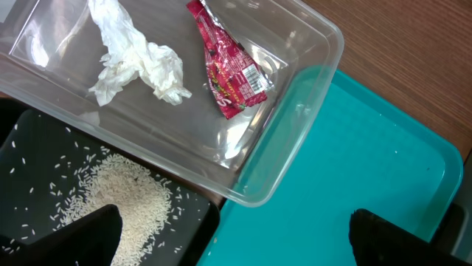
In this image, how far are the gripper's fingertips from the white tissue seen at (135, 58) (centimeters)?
20.9 centimeters.
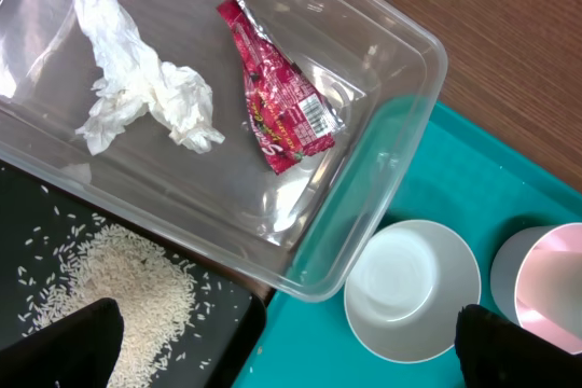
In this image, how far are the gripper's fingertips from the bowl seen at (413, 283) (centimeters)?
26.9 centimeters.
